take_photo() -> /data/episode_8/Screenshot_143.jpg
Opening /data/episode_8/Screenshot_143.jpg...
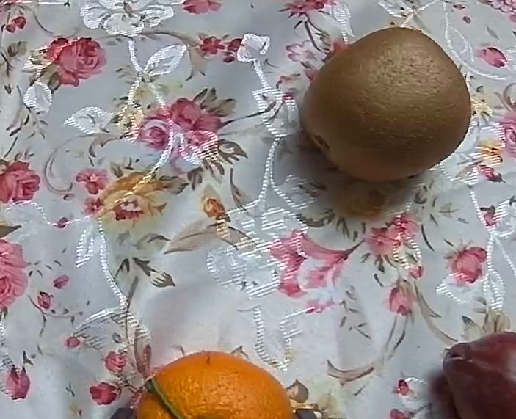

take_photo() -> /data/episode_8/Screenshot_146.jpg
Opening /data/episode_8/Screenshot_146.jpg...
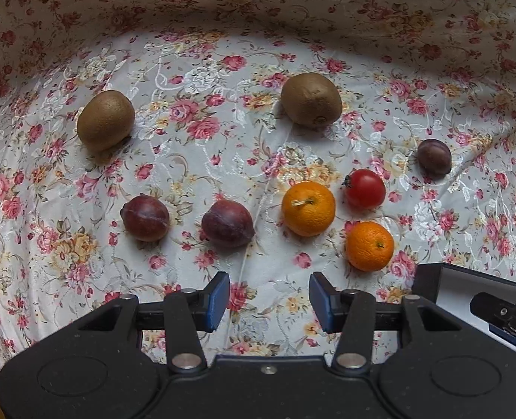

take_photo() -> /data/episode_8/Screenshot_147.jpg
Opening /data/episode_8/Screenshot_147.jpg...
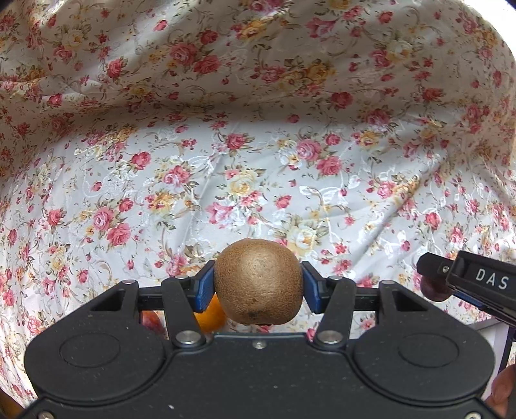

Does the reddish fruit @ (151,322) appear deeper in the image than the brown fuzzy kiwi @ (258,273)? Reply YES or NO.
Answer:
YES
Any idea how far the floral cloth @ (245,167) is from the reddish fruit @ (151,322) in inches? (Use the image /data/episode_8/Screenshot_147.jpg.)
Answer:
7.1 inches
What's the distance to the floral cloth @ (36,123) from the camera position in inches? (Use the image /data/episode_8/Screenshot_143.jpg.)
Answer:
7.4 inches
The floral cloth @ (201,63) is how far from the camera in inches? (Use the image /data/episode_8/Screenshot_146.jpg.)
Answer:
10.5 inches
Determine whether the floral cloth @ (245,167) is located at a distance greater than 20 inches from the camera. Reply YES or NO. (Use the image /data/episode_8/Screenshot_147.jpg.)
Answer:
NO
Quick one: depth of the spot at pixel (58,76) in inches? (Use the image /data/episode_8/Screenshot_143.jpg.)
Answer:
7.7 inches
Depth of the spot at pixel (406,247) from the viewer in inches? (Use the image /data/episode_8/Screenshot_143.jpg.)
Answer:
7.4 inches
